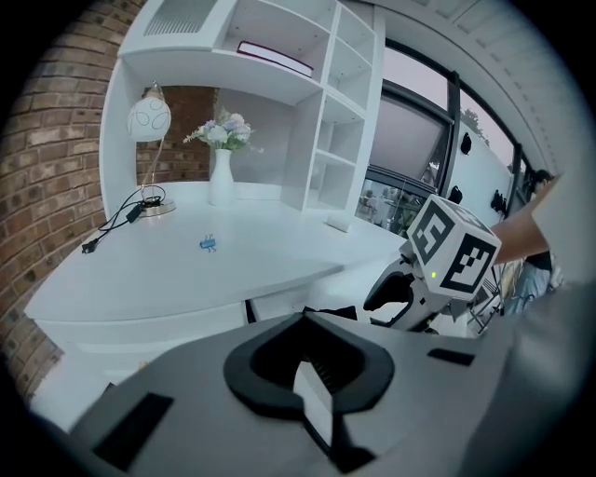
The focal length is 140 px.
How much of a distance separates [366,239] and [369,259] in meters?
0.120

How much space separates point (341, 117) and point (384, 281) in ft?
2.490

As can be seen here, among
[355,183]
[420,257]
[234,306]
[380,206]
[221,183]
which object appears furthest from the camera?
[380,206]

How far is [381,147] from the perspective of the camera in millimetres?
995

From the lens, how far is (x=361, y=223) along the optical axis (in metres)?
0.584

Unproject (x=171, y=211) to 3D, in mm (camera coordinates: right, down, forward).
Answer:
(-417, -97, 358)

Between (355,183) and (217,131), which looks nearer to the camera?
(217,131)

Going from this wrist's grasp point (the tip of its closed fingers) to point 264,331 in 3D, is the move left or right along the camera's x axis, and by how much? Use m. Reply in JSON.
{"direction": "left", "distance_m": 0.030}

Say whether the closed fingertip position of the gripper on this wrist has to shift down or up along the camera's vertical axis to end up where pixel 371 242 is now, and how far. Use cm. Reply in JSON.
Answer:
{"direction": "up", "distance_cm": 4.8}

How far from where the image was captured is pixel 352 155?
0.611 meters

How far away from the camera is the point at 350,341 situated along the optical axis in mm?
61

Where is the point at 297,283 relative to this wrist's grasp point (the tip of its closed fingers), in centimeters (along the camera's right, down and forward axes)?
(-1.2, 1.0, 9.3)

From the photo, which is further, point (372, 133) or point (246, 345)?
point (372, 133)

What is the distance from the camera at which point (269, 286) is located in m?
0.179

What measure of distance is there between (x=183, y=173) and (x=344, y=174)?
37.60 inches

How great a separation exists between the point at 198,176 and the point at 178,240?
0.880 metres

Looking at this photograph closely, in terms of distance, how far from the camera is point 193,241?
232 mm

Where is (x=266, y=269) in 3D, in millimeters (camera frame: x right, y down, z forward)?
(-51, 44, 206)

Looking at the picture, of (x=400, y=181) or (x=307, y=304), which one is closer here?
(x=307, y=304)

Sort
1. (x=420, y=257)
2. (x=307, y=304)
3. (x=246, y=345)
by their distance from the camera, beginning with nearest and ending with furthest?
(x=246, y=345) < (x=420, y=257) < (x=307, y=304)

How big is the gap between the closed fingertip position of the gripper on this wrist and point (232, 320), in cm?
12.2

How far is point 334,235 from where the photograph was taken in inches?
15.16

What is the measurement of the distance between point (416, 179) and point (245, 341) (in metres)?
1.505

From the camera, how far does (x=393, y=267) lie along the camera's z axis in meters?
0.204

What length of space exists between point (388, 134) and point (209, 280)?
154.3 centimetres

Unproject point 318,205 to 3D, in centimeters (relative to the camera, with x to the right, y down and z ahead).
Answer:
(9.6, -18.4, 71.6)

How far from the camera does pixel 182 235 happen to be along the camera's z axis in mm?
245
